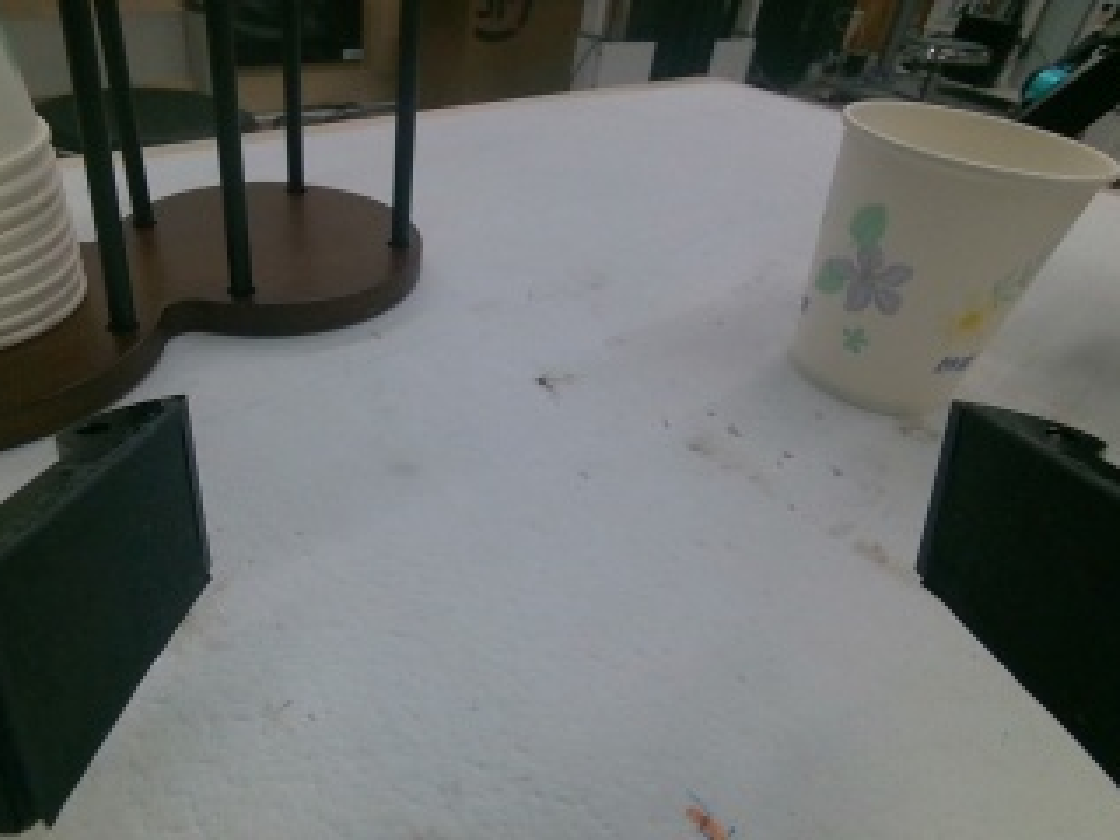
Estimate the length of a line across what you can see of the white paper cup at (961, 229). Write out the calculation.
Real span ≈ 9.7 cm
Edges: (921, 409), (987, 116)
Apparent span = √((987 − 921)² + (409 − 116)²) = 300 px
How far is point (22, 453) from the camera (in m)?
0.183
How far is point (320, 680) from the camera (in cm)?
14.2
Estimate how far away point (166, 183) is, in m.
0.330
